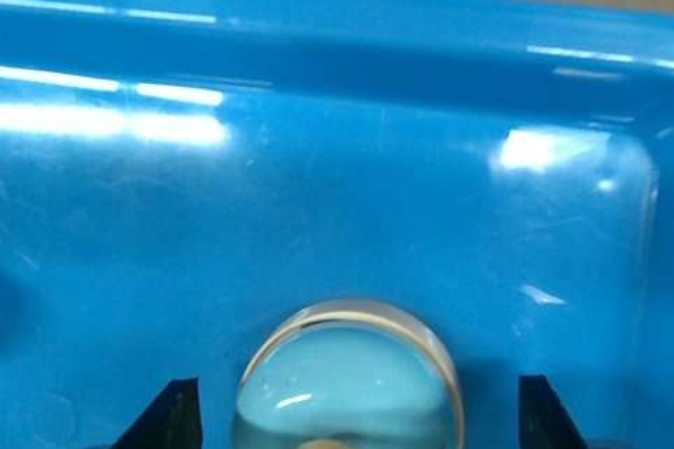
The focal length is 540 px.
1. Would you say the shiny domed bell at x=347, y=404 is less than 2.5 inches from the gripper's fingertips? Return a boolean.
True
